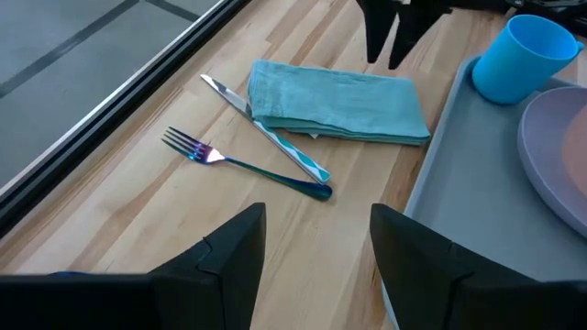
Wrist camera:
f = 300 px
If the mug at (510, 56) were nudged slightly to the left in the image, would the gap between it and the knife at (315, 170) in the photo shrink?
Options: yes | no
Answer:
yes
Should a stitched panorama frame go on the left or right edge to reveal more space on the side of the gripper opposite the fork at (196, 150)?
Options: right | left
Answer:
right
If the mug at (510, 56) is tapped gently on its right side as the camera sees it, so it shifts a bit, are the fork at (196, 150) and the mug at (510, 56) closer together or further apart afterwards?
Options: closer together | further apart
Answer:
closer together
